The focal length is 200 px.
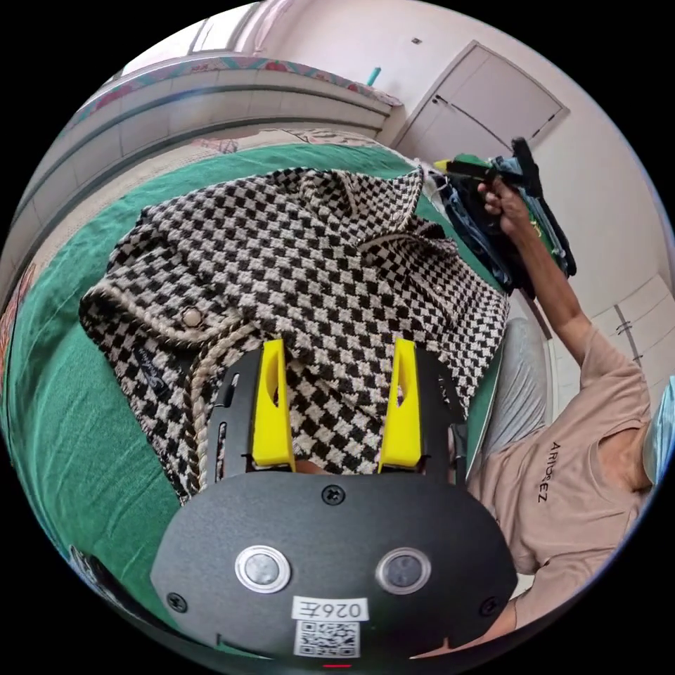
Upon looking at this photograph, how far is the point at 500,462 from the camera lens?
0.388 meters

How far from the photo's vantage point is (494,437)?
46.5 cm

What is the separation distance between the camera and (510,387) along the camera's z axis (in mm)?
430

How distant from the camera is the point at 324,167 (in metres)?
0.437

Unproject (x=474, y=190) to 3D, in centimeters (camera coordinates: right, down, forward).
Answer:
(46.2, -51.9, 45.8)

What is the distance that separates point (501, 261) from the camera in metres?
0.553

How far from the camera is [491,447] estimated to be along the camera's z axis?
0.467m

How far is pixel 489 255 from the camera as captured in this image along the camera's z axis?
0.567 meters

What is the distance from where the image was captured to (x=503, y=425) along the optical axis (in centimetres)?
44.7

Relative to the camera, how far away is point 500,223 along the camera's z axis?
45.9cm
